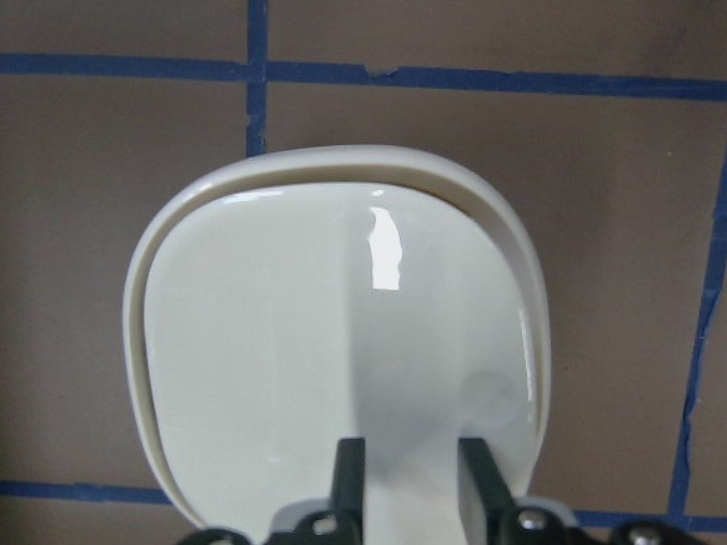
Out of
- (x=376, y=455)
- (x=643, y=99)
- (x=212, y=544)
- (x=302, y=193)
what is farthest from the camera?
(x=643, y=99)

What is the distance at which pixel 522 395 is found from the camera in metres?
0.167

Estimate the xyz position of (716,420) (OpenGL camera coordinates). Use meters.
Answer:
(0.193, -0.081, -0.317)

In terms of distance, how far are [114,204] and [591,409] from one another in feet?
0.914

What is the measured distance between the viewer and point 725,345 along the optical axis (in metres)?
0.308

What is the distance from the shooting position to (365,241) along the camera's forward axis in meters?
0.154

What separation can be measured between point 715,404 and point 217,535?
11.88 inches

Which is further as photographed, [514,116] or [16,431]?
[16,431]

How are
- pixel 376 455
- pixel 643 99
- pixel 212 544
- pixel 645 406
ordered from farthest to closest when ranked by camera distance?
1. pixel 645 406
2. pixel 643 99
3. pixel 376 455
4. pixel 212 544

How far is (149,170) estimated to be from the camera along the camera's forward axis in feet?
0.988

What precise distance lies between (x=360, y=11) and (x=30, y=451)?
0.999ft

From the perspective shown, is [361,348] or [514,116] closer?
[361,348]

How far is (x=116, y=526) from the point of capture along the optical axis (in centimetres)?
34.5

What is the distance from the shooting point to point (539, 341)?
0.543 feet

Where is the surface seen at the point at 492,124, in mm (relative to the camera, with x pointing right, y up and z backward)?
(65, 74, -289)

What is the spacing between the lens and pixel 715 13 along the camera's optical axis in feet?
0.901

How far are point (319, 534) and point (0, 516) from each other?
329mm

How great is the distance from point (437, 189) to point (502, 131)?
0.148m

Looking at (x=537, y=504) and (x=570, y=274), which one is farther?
(x=570, y=274)

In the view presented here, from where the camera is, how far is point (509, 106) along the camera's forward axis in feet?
0.942

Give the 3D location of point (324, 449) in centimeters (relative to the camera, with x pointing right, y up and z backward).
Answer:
(-1.2, -5.4, -17.7)

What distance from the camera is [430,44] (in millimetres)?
283

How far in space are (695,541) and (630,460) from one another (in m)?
0.242
